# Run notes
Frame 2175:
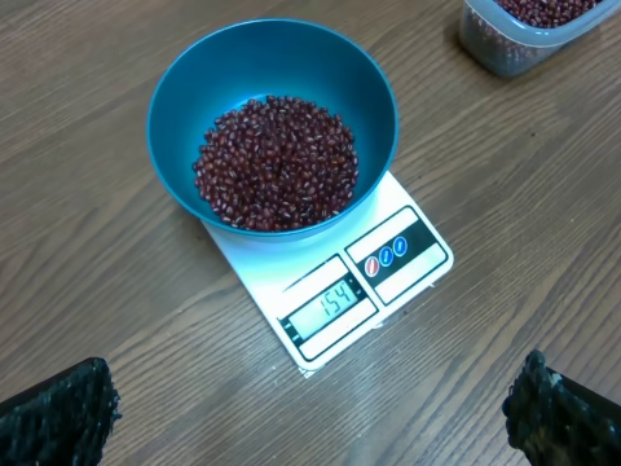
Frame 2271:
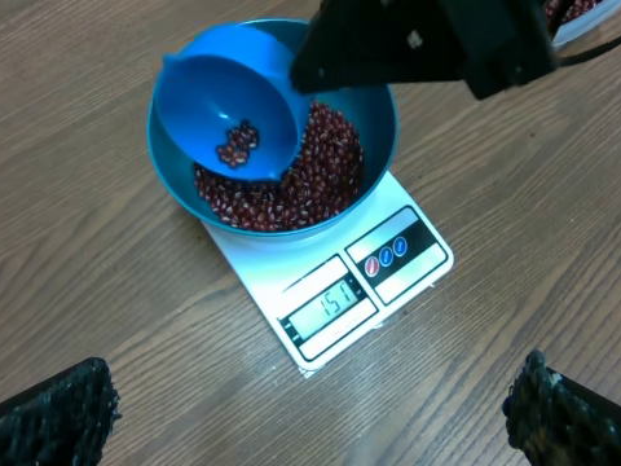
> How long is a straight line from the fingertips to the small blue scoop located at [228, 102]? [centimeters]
19.3
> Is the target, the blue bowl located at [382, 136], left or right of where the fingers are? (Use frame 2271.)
right
